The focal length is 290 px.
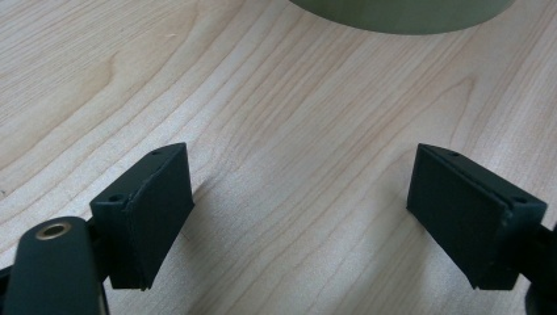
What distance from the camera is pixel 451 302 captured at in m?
0.090

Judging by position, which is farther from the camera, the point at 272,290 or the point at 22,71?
the point at 22,71

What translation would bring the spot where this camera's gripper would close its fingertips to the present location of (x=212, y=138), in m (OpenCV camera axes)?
(-0.037, -0.015, 0.003)

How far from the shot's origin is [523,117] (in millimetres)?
123

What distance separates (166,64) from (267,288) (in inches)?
4.26

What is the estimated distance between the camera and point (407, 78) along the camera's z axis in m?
0.132

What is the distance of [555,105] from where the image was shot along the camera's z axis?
4.94 inches

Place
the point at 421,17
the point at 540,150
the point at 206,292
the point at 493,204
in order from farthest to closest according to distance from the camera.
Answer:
the point at 421,17, the point at 540,150, the point at 206,292, the point at 493,204

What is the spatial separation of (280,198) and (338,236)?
24 millimetres

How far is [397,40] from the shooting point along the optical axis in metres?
0.143

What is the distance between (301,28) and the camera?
146 millimetres

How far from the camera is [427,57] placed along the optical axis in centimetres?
13.8

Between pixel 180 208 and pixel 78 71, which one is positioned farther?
pixel 78 71

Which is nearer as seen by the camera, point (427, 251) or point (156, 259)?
point (156, 259)

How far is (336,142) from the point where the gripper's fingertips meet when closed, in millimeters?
20

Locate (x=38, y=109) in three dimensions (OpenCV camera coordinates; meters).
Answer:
(-0.104, -0.021, 0.122)

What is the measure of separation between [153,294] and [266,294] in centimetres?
3.6

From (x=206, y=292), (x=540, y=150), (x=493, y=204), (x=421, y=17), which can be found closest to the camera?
(x=493, y=204)

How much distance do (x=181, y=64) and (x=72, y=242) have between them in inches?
3.90

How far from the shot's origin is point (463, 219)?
70 mm

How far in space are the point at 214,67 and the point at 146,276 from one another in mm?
97

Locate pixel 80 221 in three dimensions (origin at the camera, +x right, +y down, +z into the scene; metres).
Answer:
(-0.043, 0.014, 0.061)

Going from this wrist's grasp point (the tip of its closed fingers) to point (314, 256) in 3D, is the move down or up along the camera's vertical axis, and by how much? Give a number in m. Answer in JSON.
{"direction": "down", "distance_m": 0.026}

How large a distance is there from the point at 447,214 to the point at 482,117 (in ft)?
0.235

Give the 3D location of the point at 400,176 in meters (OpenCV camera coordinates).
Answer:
(0.047, 0.007, 0.110)

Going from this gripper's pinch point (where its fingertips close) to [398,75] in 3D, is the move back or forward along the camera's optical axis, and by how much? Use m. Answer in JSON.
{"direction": "forward", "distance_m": 0.019}

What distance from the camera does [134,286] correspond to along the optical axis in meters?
0.068
